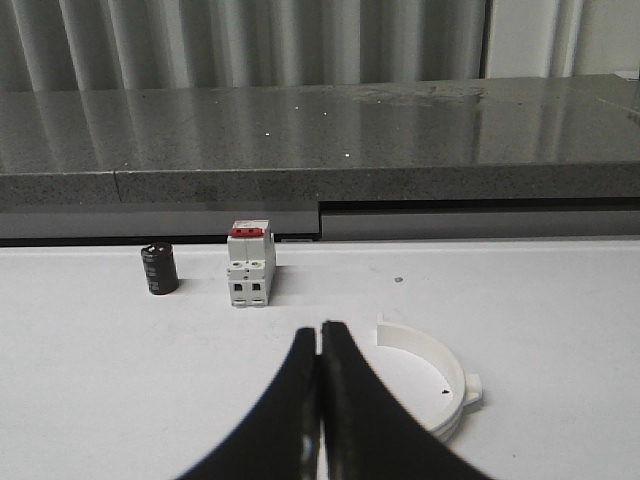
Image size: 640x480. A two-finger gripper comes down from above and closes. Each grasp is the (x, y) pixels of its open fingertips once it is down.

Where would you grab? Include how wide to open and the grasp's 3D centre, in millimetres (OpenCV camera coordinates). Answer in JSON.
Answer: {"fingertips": [[131, 287], [188, 262]], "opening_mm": 65, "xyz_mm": [-160, 47, 507]}

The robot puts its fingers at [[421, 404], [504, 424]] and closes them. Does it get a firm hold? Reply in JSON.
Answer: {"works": true}

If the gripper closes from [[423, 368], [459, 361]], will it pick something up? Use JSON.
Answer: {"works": true}

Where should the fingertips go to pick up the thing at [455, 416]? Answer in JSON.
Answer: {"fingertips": [[421, 368], [461, 361]]}

